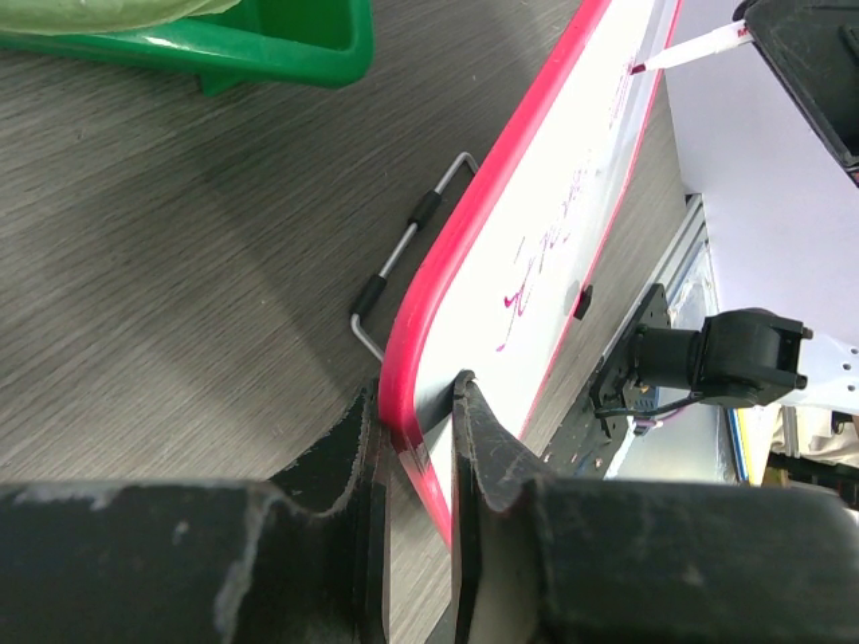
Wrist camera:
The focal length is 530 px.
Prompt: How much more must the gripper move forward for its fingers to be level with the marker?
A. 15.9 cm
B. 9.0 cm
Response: A

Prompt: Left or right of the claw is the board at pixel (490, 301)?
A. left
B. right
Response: B

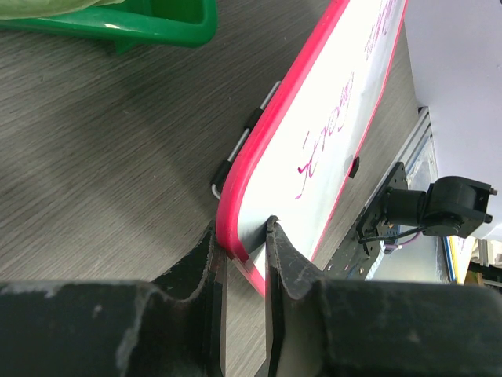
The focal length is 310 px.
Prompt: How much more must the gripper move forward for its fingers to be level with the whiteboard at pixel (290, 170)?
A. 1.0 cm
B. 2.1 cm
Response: B

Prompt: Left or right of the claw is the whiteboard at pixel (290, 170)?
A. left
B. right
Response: B

